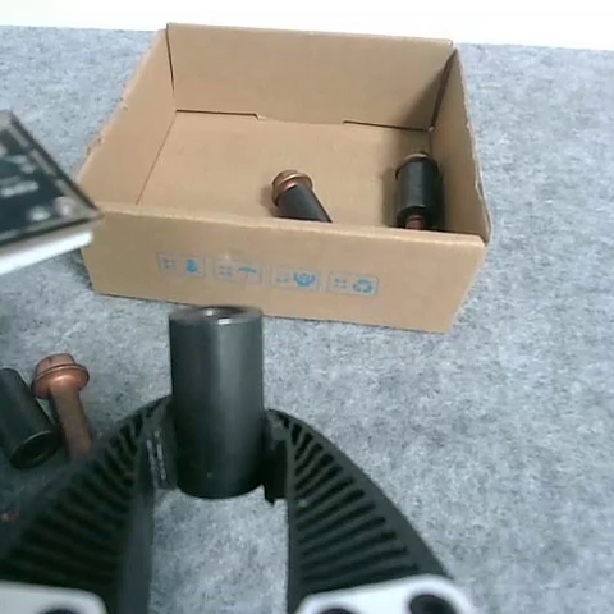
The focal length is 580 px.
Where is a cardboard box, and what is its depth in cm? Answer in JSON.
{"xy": [228, 108], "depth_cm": 33.3}
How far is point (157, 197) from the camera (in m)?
0.290
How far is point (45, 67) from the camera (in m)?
0.380
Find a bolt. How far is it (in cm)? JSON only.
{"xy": [60, 377], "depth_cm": 20.8}
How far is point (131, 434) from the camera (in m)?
0.110
